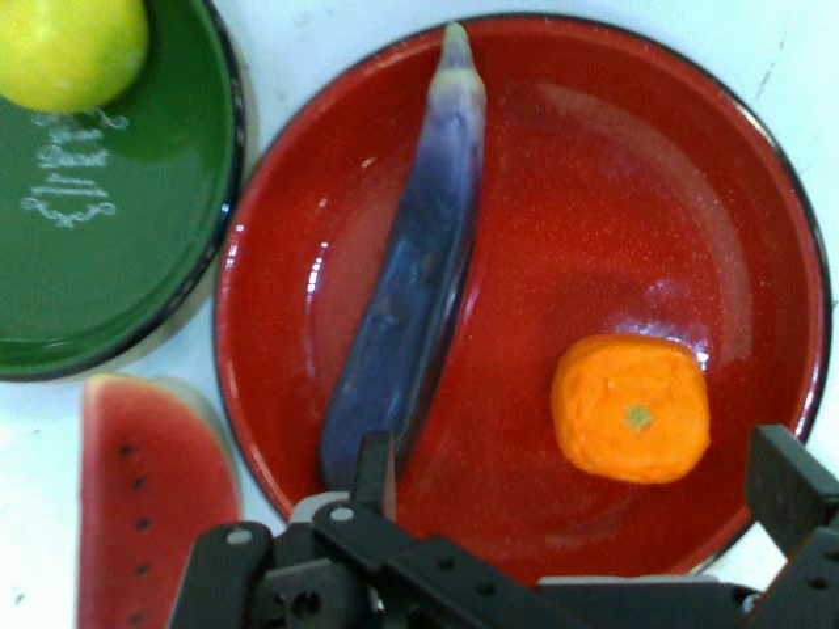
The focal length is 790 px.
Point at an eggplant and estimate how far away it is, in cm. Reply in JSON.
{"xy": [407, 275], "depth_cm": 31.9}
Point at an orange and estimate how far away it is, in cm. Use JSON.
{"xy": [633, 406], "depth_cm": 28.1}
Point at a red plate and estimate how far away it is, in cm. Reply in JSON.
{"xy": [772, 235], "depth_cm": 30.6}
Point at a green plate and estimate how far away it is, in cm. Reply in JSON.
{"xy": [119, 261], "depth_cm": 39.0}
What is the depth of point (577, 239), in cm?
34.0
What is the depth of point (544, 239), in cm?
34.4
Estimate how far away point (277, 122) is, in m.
0.381
